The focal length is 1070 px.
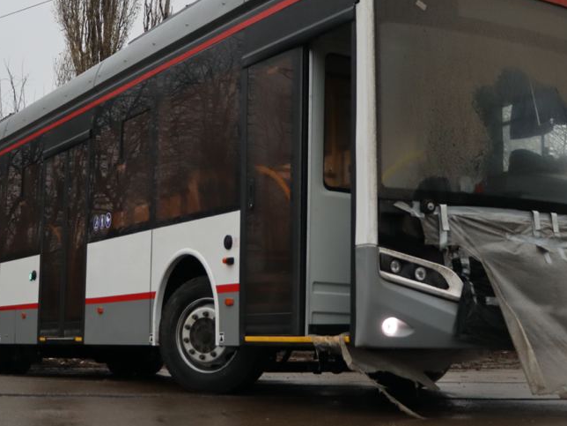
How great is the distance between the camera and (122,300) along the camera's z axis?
9.96m

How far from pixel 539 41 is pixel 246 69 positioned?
2.17 m

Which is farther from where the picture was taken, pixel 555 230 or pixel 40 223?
pixel 40 223

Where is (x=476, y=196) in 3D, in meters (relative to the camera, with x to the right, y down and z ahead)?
(1.29, -0.11, 7.19)

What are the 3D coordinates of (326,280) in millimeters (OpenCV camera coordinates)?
(296, 471, 7454)

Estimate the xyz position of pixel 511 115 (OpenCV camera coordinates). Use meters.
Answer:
(1.58, -0.67, 7.44)

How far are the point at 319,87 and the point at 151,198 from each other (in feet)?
8.18

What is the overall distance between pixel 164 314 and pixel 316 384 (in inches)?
101

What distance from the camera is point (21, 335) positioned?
12624 mm

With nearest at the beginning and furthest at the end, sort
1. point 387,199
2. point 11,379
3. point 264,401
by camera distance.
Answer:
point 387,199 → point 264,401 → point 11,379

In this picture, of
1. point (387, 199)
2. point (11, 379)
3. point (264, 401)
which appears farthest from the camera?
point (11, 379)

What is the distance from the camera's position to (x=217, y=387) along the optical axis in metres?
8.67

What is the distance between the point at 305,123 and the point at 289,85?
1.05ft

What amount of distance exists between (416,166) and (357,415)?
172 cm

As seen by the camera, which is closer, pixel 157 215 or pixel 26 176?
pixel 157 215

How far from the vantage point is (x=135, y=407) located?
7.76 metres

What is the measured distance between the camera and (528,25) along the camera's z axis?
768 cm

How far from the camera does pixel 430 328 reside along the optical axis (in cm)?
686

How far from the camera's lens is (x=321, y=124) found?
760cm

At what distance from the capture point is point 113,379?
12.3 meters

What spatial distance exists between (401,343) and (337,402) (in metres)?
1.82

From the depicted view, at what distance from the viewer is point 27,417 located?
6948mm

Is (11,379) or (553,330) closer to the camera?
(553,330)
